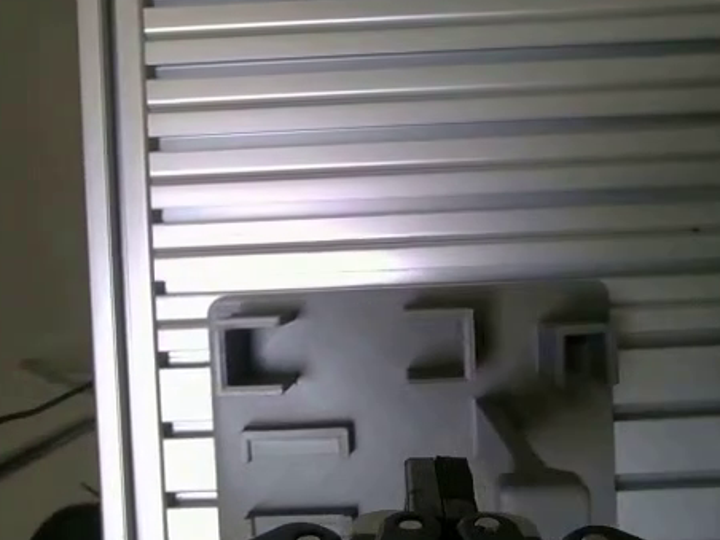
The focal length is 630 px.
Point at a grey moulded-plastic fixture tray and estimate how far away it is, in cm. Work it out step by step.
Position in the image: (346, 384)
Edge pixels: (215, 421), (611, 411)
Apparent size = sqrt((611 - 215)^2 + (421 - 411)^2) = 396 px
Actual size ≈ 21.5 cm
Distance from the camera = focal length * actual size / apparent size = 630 * 21.5 / 396 = 34.2 cm
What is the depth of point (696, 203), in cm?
34.1
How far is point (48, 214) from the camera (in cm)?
116.9
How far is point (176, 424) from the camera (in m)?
0.35
